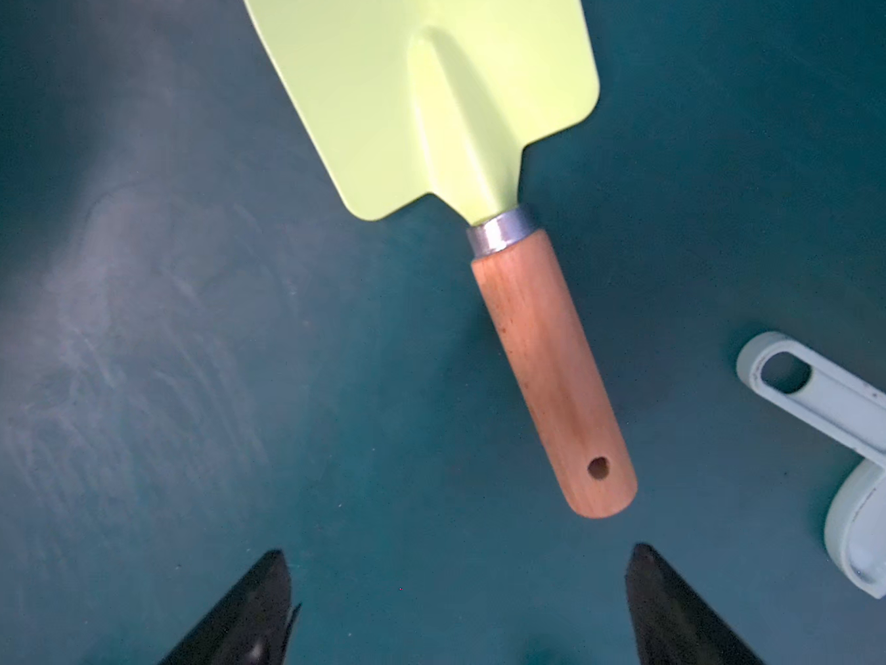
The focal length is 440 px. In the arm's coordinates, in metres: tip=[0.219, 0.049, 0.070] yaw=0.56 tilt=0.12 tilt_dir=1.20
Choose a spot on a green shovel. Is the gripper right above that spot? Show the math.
Green shovel: pixel (545, 355)
Spot straight below the gripper: (440, 372)
Gap right in the image ~ 0.027 m
Gap up in the image ~ 0.022 m
Image right, in the arm's axes = (cos(yaw), sin(yaw)) = (cos(0.56), sin(0.56)) = (0.847, 0.531)
Image up, in the arm's axes = (-sin(yaw), cos(yaw)) = (-0.531, 0.847)
Move = gap right * image right + gap up * image up = 0.027 * (0.847, 0.531) + 0.022 * (-0.531, 0.847) = (0.011, 0.033) m
Goal = tip + move = (0.219, 0.049) + (0.011, 0.033) = (0.230, 0.082) m
Length of the move = sqrt(0.011**2 + 0.033**2) = 0.035 m
Lined up (within 0.02 m)? 0.035 >= 0.02, so no
